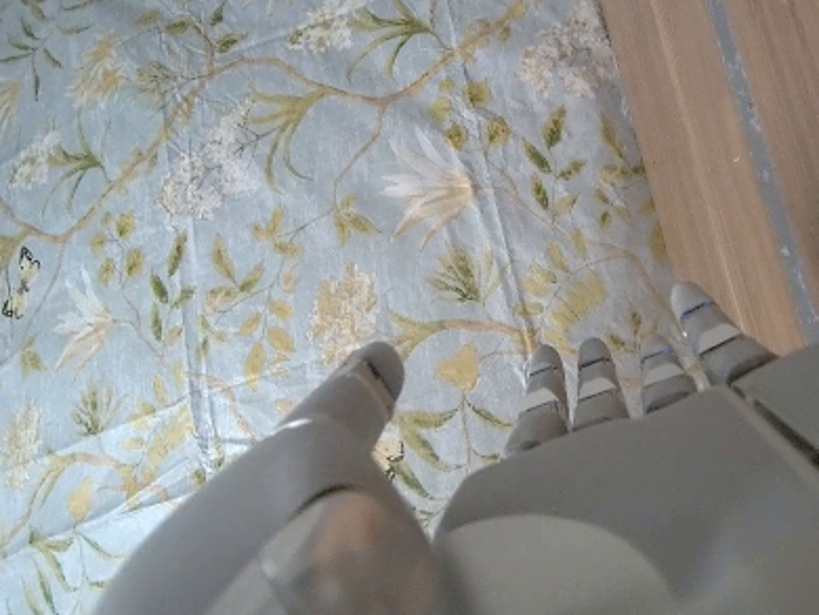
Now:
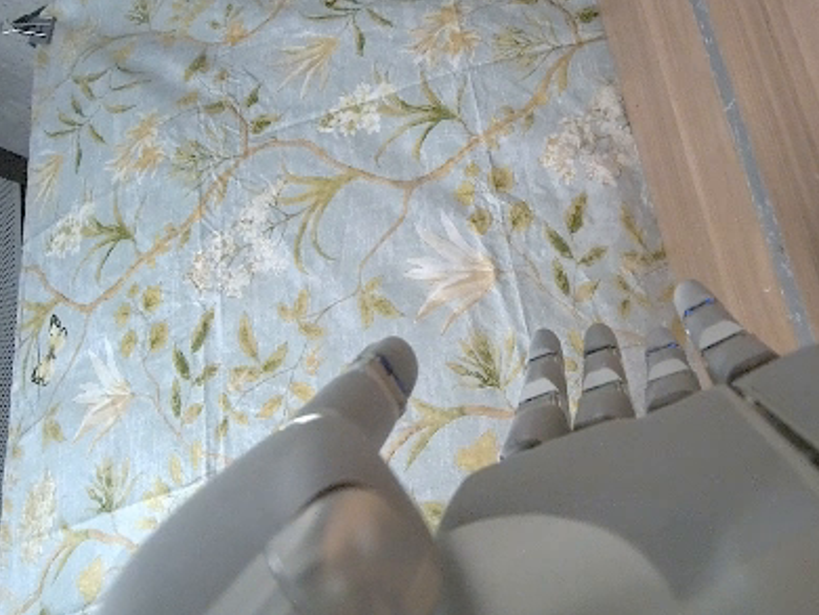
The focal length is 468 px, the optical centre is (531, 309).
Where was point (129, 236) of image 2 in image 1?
[97, 164]
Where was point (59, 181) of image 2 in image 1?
[18, 110]
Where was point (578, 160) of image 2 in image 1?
[556, 73]
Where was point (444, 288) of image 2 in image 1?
[422, 205]
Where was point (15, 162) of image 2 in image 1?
out of view
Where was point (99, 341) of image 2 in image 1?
[76, 271]
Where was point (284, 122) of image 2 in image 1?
[251, 41]
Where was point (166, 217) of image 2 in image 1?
[133, 141]
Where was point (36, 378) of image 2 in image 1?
[8, 311]
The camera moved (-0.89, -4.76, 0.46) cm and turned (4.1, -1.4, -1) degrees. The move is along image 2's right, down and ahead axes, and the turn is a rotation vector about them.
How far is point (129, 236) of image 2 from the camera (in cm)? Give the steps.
In image 1: (97, 164)
Lens distortion: small, but non-square pixels can throw off triangulation
Estimated depth: about 59.7 cm
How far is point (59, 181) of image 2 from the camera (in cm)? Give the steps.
In image 1: (18, 110)
Lens distortion: small, but non-square pixels can throw off triangulation
Estimated depth: about 66.7 cm
